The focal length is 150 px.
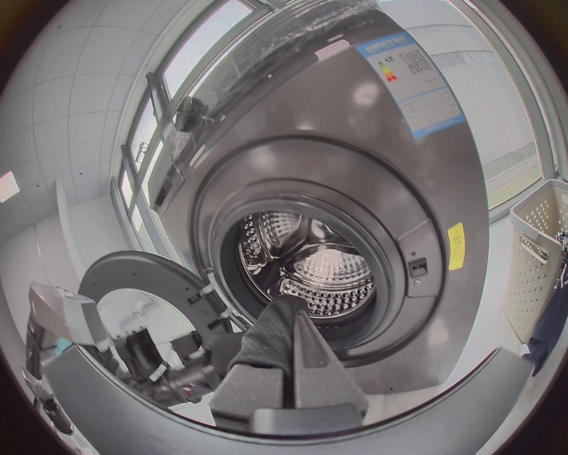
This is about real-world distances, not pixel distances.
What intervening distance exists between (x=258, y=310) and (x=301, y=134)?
36.6 centimetres

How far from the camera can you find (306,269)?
565 millimetres

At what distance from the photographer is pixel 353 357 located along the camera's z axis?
239mm

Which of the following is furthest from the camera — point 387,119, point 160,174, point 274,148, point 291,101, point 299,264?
point 299,264

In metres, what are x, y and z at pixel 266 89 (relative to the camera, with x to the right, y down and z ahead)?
(-0.020, -0.153, 0.134)

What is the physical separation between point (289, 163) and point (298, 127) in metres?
0.042

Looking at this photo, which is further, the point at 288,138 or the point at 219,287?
the point at 219,287

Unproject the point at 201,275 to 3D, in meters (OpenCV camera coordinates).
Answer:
(-0.206, 0.119, 0.342)

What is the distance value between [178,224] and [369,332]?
0.429 metres

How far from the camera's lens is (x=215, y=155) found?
19.5 cm

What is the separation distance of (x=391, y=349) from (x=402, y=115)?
34.2 cm

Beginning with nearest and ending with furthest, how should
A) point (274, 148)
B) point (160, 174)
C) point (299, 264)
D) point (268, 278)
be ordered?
point (274, 148) → point (160, 174) → point (268, 278) → point (299, 264)

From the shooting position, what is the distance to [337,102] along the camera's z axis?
0.382ft

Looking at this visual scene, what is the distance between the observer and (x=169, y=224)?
1.080 feet

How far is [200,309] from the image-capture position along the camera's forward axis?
11.53 inches

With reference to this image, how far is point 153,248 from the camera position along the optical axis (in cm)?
214.9

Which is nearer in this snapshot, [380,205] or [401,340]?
[380,205]

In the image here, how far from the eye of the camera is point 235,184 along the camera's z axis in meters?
0.212

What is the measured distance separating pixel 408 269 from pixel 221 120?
0.299 metres

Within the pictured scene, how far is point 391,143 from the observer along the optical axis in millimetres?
112

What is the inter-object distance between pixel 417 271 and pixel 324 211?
0.135 meters

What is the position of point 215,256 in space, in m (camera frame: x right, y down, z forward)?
(-0.136, 0.059, 0.284)

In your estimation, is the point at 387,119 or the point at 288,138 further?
the point at 288,138
